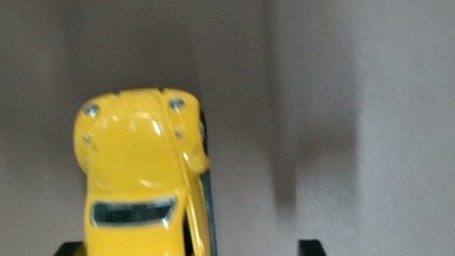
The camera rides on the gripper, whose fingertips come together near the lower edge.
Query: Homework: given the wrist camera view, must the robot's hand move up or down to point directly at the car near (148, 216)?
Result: up
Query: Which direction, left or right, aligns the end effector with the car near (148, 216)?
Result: left
